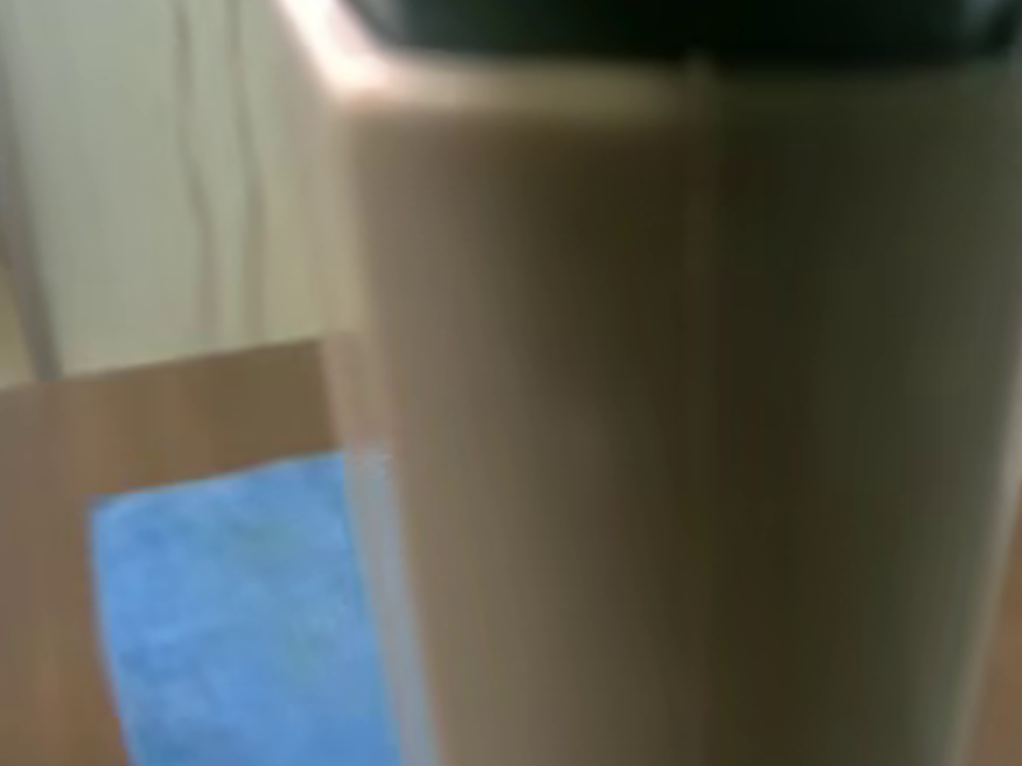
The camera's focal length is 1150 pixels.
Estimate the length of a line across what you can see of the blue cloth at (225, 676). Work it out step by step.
Actual size: about 10.6 cm
Opposite edges: (115, 699), (372, 647)
Apparent size = sqrt((372 - 115)^2 + (699 - 647)^2) = 262 px
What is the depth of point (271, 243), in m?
1.561
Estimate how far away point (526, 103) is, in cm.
4.3
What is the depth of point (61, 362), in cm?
144.8
